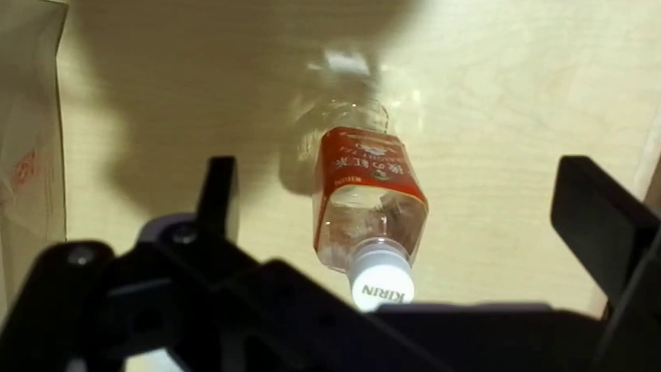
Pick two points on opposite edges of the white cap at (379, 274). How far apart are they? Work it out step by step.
Real size ≈ 3.0 cm
Endpoints: (349, 282), (410, 268)
Apparent size = √((410 − 349)² + (282 − 268)²) = 63 px
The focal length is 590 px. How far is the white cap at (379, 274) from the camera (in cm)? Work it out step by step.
Distance = focal length × real size ÷ apparent size = 590 × 3.0 ÷ 63 = 28.1 cm
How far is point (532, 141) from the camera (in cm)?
47.8
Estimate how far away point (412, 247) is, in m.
0.331
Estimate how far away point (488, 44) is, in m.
0.452
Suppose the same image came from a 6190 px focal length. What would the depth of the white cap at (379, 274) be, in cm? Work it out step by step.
Distance = focal length × real size ÷ apparent size = 6190 × 3.0 ÷ 63 = 294.8 cm
